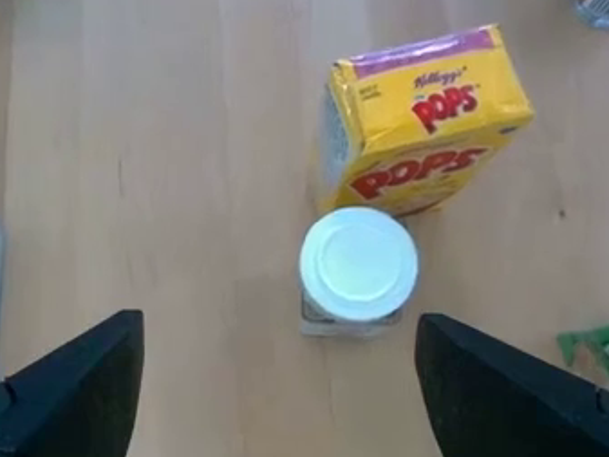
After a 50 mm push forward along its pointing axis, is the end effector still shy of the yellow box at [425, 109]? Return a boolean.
True
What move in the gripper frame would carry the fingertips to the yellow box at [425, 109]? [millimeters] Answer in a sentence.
In the end effector's own frame, reaching the yellow box at [425, 109] takes a move of 64 mm right, 25 mm up and 124 mm forward.
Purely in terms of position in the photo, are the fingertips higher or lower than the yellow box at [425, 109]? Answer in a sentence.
The fingertips are lower in the photo.
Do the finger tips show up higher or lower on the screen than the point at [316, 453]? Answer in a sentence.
The finger tips are higher in the shot.
